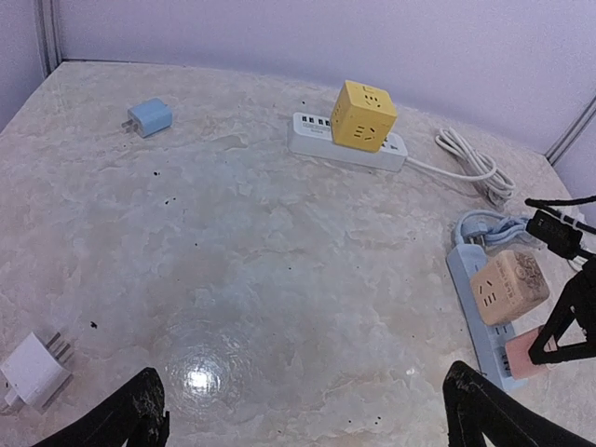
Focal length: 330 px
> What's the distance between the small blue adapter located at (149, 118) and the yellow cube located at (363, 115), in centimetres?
25 centimetres
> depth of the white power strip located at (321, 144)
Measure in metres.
0.40 metres
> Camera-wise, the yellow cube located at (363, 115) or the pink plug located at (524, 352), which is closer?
the pink plug
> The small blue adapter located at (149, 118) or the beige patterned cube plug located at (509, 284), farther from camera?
the small blue adapter
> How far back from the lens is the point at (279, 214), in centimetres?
34 centimetres
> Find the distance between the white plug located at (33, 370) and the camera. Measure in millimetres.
162 millimetres
